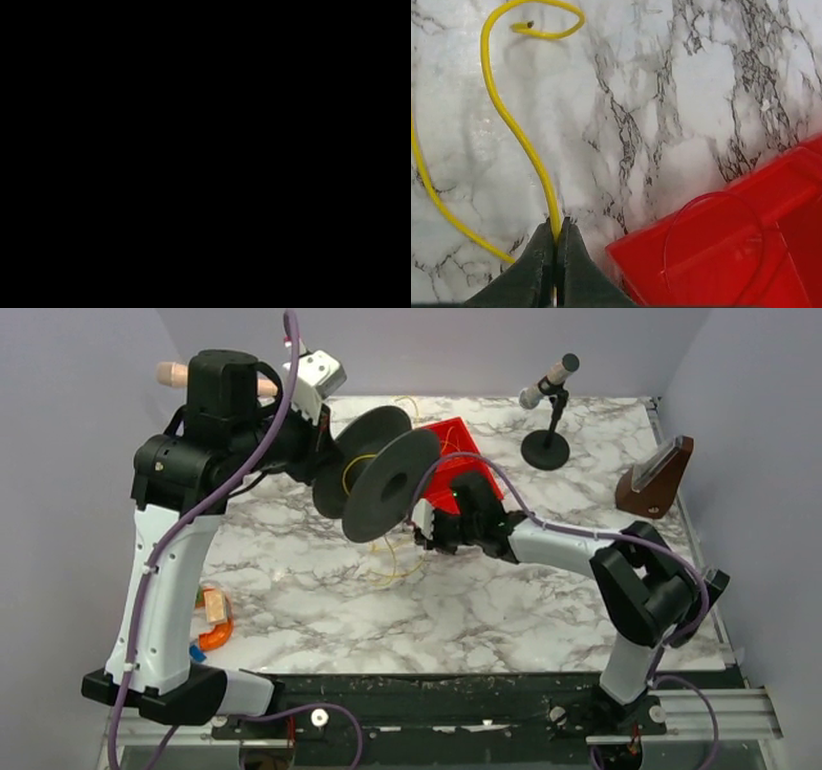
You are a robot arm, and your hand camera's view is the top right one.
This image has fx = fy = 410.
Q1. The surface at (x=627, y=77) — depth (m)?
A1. 0.227 m

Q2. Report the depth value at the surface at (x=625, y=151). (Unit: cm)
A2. 22.1 cm

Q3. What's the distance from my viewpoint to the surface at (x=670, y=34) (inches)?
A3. 9.4 in

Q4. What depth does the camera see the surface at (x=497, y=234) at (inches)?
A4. 7.5 in

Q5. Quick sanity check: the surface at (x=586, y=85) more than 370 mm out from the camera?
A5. nope

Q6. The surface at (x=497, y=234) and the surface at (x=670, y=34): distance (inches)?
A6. 5.7 in

